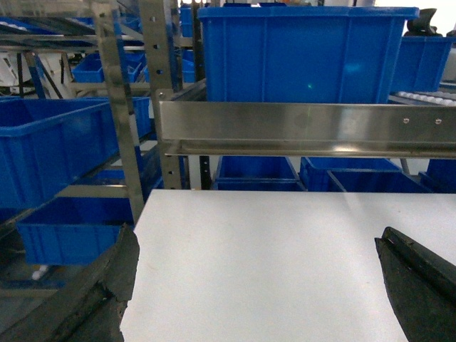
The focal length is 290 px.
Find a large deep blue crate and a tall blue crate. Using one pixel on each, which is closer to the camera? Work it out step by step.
Large deep blue crate: at (323, 53), depth ≈ 48.9 cm
Tall blue crate: at (423, 55), depth ≈ 93.8 cm
Depths: 48.9 < 93.8
Closer: large deep blue crate
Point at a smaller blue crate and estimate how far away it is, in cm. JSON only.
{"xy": [68, 231], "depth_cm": 98.5}
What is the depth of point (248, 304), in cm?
37.6
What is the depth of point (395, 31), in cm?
47.3
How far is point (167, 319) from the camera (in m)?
0.357
